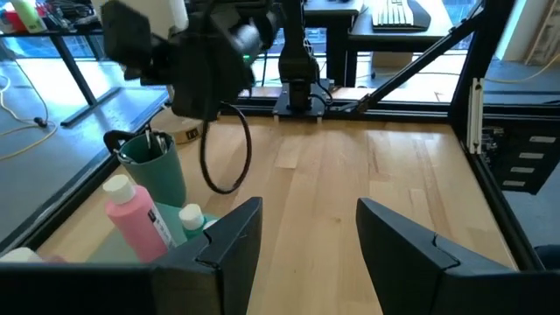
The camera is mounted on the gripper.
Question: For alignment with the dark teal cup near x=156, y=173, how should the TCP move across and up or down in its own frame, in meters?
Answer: Move the gripper 0.204 meters left and 0.110 meters down.

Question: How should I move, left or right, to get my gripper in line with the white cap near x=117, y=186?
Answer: Left, as far as I can tell.

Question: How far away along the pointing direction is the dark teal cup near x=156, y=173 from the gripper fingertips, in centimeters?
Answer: About 30.0 centimeters along the axis.

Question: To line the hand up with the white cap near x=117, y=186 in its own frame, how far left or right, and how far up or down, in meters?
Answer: To line the gripper up with the white cap near x=117, y=186 in its own frame, it should move 0.193 meters left and 0.078 meters down.

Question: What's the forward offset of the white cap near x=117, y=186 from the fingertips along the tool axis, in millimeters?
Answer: Approximately 184 millimeters.

